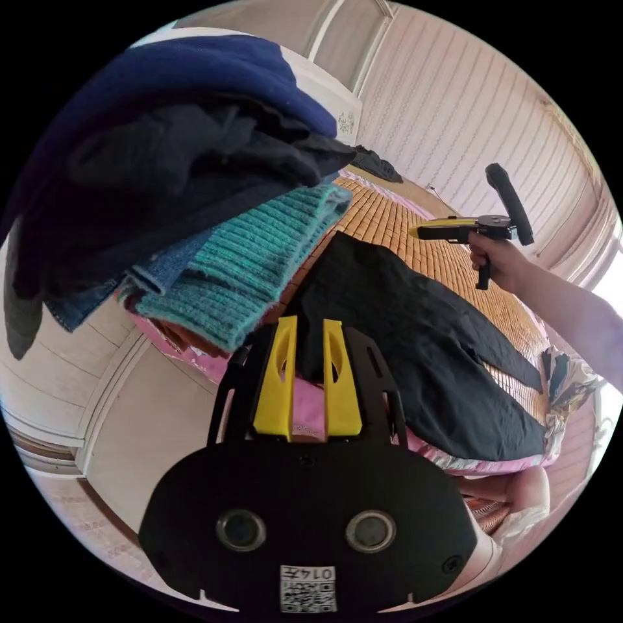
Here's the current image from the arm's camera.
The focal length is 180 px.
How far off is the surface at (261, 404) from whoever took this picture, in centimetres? roughly 6.8 centimetres
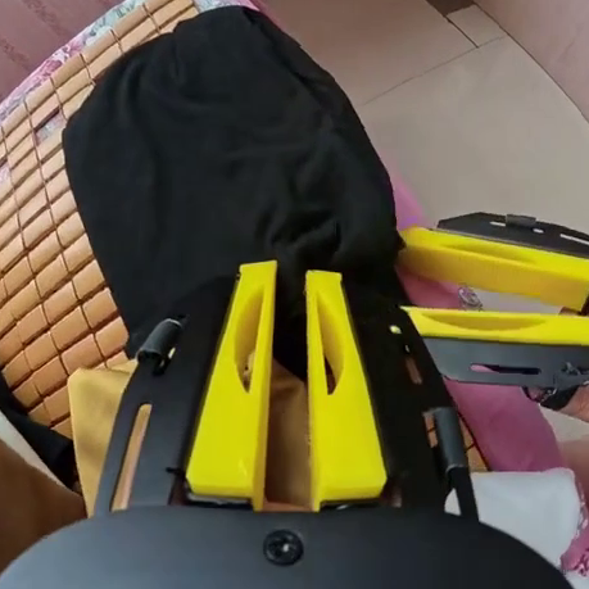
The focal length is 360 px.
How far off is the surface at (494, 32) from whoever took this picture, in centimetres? roughly 82.6 centimetres
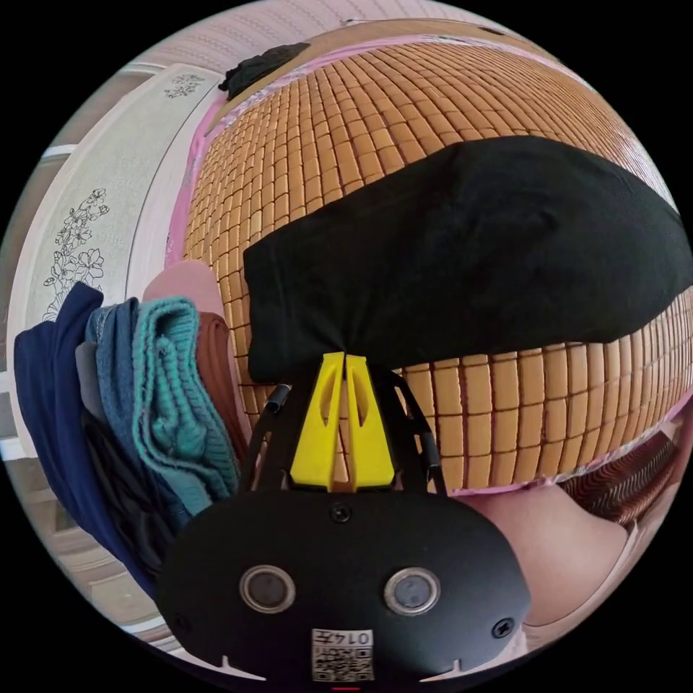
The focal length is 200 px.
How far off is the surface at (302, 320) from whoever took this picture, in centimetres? roughly 16.3 centimetres
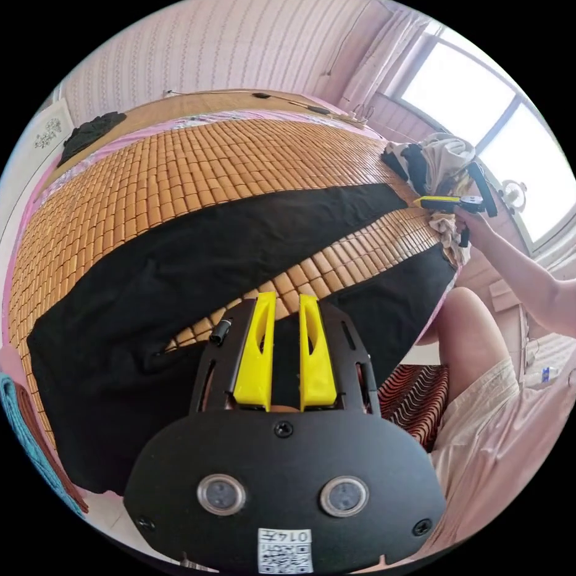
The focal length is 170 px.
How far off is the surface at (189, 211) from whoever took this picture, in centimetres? roughly 24.8 centimetres
